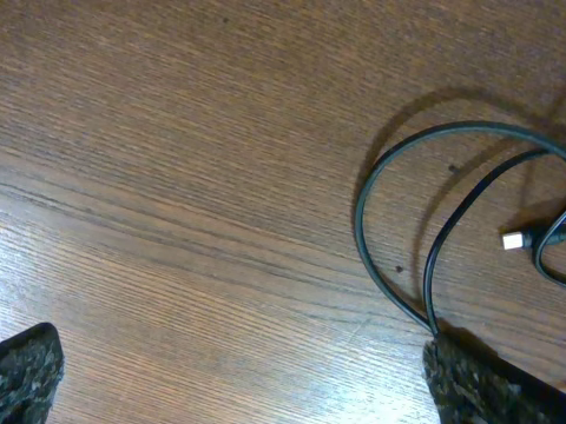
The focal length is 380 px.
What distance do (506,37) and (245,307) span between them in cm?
16.3

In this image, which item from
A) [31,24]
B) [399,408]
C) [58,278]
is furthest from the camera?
[399,408]

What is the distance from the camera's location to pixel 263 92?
0.162m

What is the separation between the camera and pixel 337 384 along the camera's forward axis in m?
0.199

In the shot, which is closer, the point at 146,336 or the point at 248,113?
the point at 248,113

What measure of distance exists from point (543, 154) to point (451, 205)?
44mm

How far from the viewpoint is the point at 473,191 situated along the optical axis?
17.8cm

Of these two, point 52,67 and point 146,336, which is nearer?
point 52,67

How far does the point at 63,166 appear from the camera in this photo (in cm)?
16.5

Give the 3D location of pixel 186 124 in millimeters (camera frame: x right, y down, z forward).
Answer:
(-42, -38, 164)

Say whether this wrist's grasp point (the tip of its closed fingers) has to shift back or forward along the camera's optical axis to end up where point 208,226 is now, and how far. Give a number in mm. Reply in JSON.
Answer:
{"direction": "forward", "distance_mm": 81}

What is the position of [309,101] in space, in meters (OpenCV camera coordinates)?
(0.011, -0.047, 0.164)

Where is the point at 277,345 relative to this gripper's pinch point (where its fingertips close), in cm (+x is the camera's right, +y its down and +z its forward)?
(0.6, 3.3, 9.7)

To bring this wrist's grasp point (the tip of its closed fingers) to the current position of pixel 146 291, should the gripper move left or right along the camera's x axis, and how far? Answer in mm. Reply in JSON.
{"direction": "left", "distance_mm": 58}

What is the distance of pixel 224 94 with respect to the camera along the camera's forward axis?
6.37 inches

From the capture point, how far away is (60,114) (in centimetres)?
16.0

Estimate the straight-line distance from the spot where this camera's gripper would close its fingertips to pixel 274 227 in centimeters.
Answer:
8.7

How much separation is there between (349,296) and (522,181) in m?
0.093

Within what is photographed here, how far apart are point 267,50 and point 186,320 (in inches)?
5.15

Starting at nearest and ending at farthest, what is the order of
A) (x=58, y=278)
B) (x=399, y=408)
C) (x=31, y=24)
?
(x=31, y=24) → (x=58, y=278) → (x=399, y=408)

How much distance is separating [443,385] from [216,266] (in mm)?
112

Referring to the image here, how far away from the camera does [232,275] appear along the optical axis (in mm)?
182

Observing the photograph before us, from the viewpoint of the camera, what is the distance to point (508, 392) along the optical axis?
73 millimetres

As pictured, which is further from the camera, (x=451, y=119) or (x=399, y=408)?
(x=399, y=408)

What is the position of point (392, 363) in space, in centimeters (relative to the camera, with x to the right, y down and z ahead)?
(5.5, 7.7, 19.7)

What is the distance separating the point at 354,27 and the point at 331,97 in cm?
2.9

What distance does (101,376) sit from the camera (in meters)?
0.191
